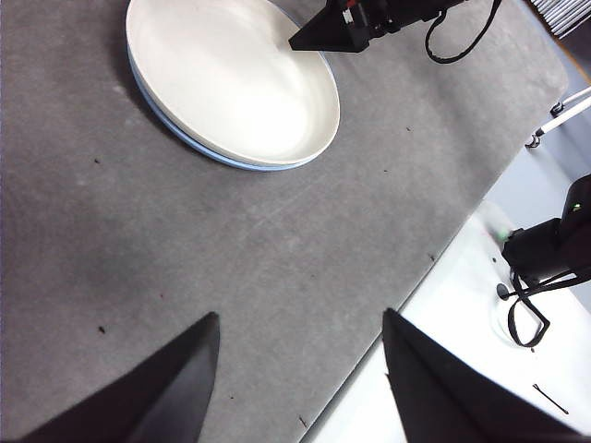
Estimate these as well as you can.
The distance from the camera to the white plate at (232, 77) is 396 millimetres.
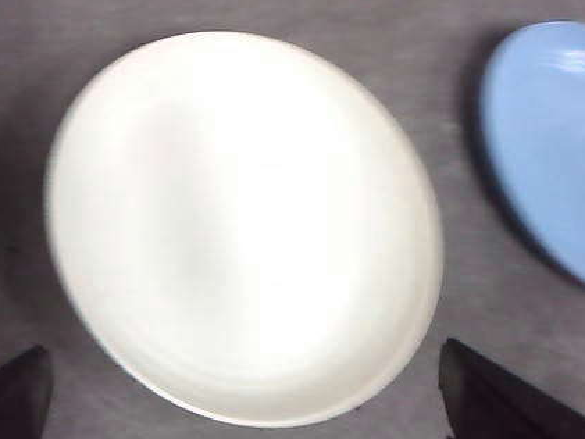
The distance from the camera to the white plate at (245, 227) is 334 millimetres.
